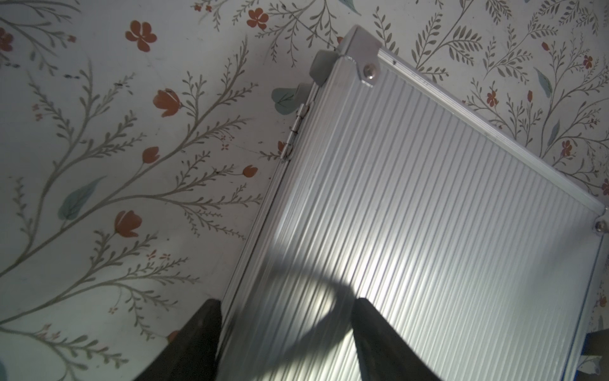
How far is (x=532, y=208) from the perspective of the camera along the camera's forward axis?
114 mm

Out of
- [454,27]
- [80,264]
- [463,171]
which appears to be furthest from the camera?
[454,27]

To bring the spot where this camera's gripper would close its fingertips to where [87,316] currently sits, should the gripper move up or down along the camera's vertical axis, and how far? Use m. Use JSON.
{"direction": "down", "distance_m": 0.023}

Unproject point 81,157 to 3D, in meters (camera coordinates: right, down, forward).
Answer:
(-0.129, -0.018, 0.129)

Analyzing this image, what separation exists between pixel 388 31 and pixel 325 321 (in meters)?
0.201

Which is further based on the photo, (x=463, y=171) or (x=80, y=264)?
(x=80, y=264)

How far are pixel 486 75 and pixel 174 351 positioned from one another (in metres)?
0.287

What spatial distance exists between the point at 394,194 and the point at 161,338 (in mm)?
164

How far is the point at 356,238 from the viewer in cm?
9.1

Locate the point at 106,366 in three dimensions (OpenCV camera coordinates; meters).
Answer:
(-0.116, 0.104, 0.132)

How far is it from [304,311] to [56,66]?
189mm

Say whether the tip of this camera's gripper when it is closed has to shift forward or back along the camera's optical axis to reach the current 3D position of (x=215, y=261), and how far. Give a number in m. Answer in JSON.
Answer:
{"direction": "forward", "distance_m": 0.050}

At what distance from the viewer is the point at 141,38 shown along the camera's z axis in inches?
5.30

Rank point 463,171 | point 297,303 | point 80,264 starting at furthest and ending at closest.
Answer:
point 80,264 > point 463,171 > point 297,303

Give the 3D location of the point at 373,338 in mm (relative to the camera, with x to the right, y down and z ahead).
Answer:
(28, 49, 75)

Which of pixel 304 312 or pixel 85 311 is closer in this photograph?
pixel 304 312

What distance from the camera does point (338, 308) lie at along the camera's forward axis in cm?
8.8

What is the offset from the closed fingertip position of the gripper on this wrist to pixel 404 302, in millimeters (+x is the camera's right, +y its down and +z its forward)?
(51, -1, 3)

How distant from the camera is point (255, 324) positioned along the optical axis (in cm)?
7.7

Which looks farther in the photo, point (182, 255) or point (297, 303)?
point (182, 255)

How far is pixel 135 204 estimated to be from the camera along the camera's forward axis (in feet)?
0.444

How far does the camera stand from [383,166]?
9.5 cm

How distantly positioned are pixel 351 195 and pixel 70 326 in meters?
0.180

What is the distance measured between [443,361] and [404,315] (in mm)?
33

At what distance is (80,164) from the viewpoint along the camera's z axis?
0.424ft

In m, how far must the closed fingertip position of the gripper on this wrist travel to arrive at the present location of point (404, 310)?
0.051

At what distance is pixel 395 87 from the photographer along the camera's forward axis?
3.81 inches
